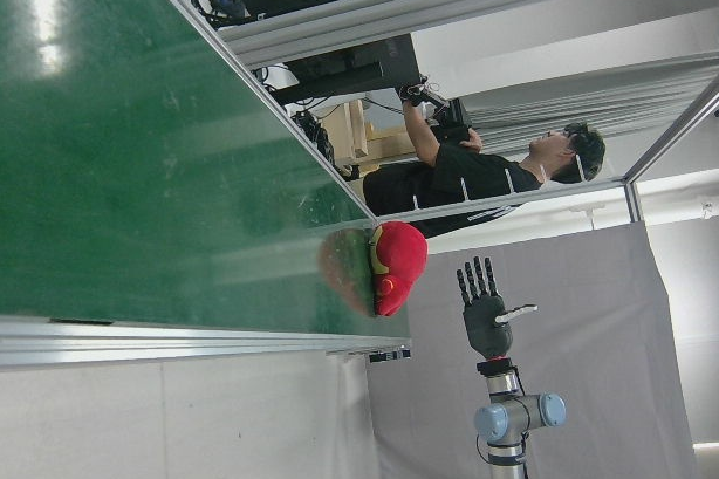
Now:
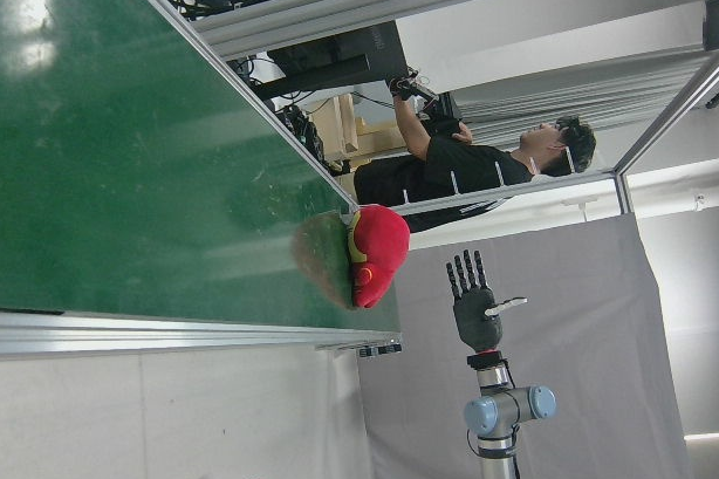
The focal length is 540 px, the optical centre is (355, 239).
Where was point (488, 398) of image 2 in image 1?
[499, 405]
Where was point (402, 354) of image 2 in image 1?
[411, 359]
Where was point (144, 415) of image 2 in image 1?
[165, 419]
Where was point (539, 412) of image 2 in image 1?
[549, 420]
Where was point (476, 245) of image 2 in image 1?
[486, 252]
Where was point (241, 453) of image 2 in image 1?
[256, 457]
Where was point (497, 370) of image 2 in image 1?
[506, 377]
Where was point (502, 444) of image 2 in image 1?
[512, 451]
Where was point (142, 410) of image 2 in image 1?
[163, 414]
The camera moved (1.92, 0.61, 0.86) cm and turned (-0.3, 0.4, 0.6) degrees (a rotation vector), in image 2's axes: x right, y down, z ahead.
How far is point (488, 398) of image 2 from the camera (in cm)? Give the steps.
Same point in image 1: (499, 405)
Lens distortion: small
With the camera's turn undone = (499, 405) rotated by (0.3, -0.4, -0.6) degrees = (496, 400)
Disparity in x = 496 − 488 = 8 px, too small to triangulate
Estimated depth ≈ 121.1 cm
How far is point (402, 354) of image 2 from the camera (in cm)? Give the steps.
Same point in image 1: (411, 359)
Lens distortion: small
With the camera's turn undone = (411, 359) rotated by (0.3, -0.4, -0.6) degrees = (408, 355)
Disparity in x = 408 − 402 = 6 px, too small to triangulate
Estimated depth ≈ 173.1 cm
